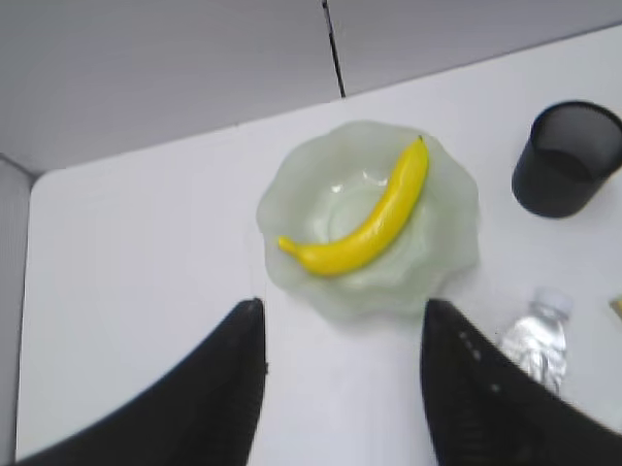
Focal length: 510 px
Work out how far left or right the bottle @ (534, 342) is from the claw.
A. right: 0.18 meters
B. left: 0.18 meters
A
Ignoring left-right and up-down, how far ahead of the fingers along the approach axis is the bottle @ (534, 342)?
A. 0.29 meters
B. 0.16 meters
A
Which way should I jog the tool to line it up with the white cap, left or right?
A. right
B. left
A
In a straight line, how far is the banana from the fingertips?
A. 0.37 meters
B. 1.69 meters
C. 0.79 meters
A
With 0.14 meters more along my pointing direction, would I still be short of the white cap?
A. Yes
B. No
A
